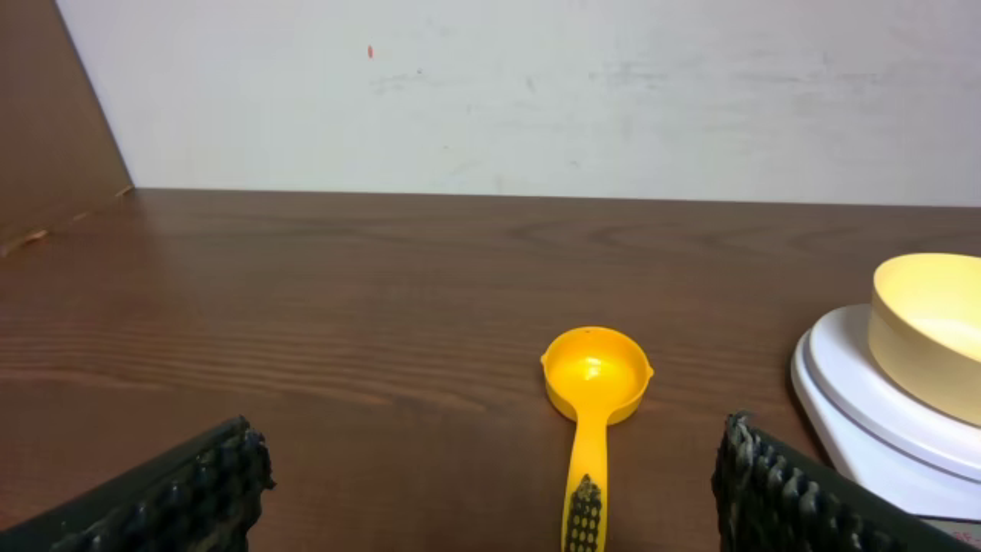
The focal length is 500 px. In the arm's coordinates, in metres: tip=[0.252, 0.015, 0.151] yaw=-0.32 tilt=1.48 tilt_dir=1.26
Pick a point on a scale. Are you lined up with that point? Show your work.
Scale: pixel (900, 446)
Where the gripper would land if it went straight down: below the picture
Gap right in the picture ≈ 0.209 m
Gap up in the picture ≈ 0.110 m
Picture right, in the arm's axes = (cos(yaw), sin(yaw)) = (cos(-0.32), sin(-0.32)) = (0.949, -0.315)
Picture up, in the arm's axes = (-sin(yaw), cos(yaw)) = (0.315, 0.949)
Move = gap right × picture right + gap up × picture up = 0.209 × (0.949, -0.315) + 0.110 × (0.315, 0.949) = (0.233, 0.039) m
Target = tip + move = (0.252, 0.015) + (0.233, 0.039) = (0.485, 0.054) m
Length of the move = √(0.233² + 0.039²) = 0.236 m
Lined up (within 0.02 m)? 0.236 ≥ 0.02, so no
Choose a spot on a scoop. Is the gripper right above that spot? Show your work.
Scoop: pixel (598, 368)
Where the gripper would land if it went straight down: below the picture
Gap right in the picture ≈ 0.066 m
Gap up in the picture ≈ 0.186 m
Picture right, in the arm's axes = (cos(yaw), sin(yaw)) = (cos(-0.32), sin(-0.32)) = (0.949, -0.315)
Picture up, in the arm's axes = (-sin(yaw), cos(yaw)) = (0.315, 0.949)
Move = gap right × picture right + gap up × picture up = 0.066 × (0.949, -0.315) + 0.186 × (0.315, 0.949) = (0.121, 0.156) m
Target = tip + move = (0.252, 0.015) + (0.121, 0.156) = (0.373, 0.171) m
Length of the move = √(0.121² + 0.156²) = 0.197 m
Lined up (within 0.02 m)? 0.197 ≥ 0.02, so no
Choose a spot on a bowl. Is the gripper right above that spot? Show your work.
Bowl: pixel (917, 276)
Where the gripper would land if it went straight down: below the picture
Gap right in the picture ≈ 0.261 m
Gap up in the picture ≈ 0.199 m
Picture right, in the arm's axes = (cos(yaw), sin(yaw)) = (cos(-0.32), sin(-0.32)) = (0.949, -0.315)
Picture up, in the arm's axes = (-sin(yaw), cos(yaw)) = (0.315, 0.949)
Move = gap right × picture right + gap up × picture up = 0.261 × (0.949, -0.315) + 0.199 × (0.315, 0.949) = (0.310, 0.107) m
Target = tip + move = (0.252, 0.015) + (0.310, 0.107) = (0.562, 0.122) m
Length of the move = √(0.310² + 0.107²) = 0.328 m
Lined up (within 0.02 m)? 0.328 ≥ 0.02, so no
